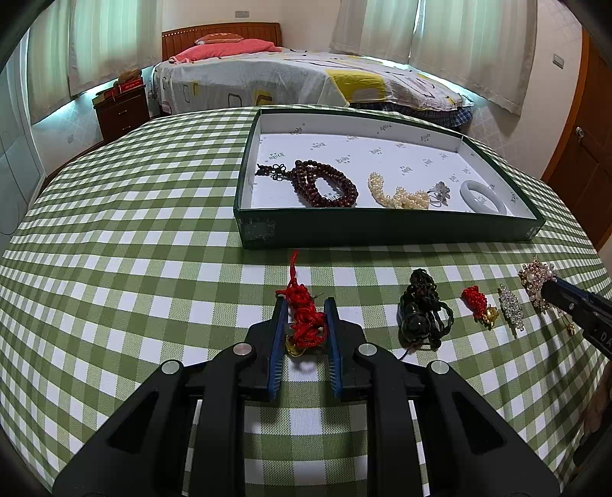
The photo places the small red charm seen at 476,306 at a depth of thirteen centimetres.
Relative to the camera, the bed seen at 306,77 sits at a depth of forty-five centimetres.
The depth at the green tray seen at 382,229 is fifteen centimetres.
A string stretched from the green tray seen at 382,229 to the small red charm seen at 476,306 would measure nine centimetres.
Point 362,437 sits eight centimetres from the camera.
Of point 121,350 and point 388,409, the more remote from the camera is point 121,350.
